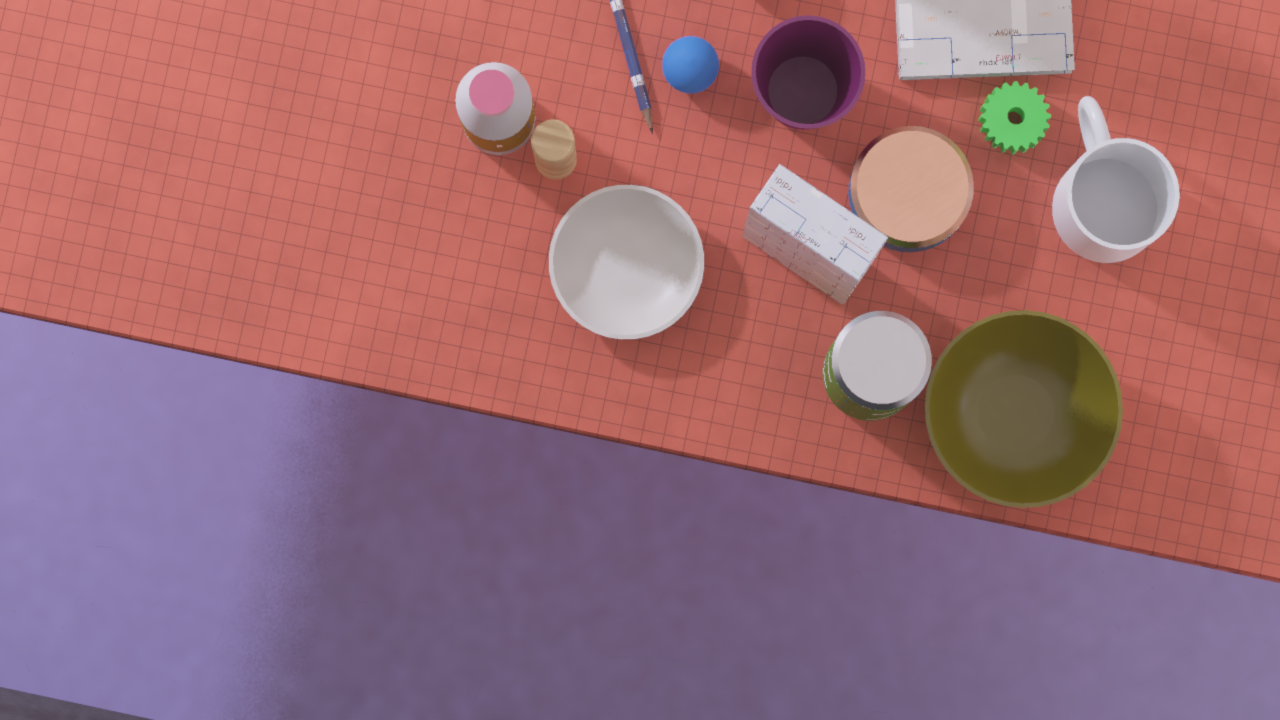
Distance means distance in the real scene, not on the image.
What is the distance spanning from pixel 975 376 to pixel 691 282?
0.681 ft

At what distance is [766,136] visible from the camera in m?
2.367

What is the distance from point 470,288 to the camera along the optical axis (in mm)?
2358

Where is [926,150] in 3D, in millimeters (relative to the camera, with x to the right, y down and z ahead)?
(197, -144, 2330)

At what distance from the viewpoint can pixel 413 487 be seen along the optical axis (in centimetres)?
306.1

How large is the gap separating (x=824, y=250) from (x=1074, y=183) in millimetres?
253

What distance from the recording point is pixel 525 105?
7.475ft

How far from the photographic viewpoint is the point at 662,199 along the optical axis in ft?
7.675

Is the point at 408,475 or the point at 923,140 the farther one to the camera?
the point at 408,475

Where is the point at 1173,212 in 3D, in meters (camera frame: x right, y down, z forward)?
(0.360, -0.099, 2.279)

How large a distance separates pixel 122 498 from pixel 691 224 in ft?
2.981

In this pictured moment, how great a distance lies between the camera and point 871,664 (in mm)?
3049

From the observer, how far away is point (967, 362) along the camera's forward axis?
2336 millimetres

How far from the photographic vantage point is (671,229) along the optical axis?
235.1cm

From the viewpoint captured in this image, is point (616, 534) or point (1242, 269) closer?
point (1242, 269)

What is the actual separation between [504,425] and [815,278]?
0.796m
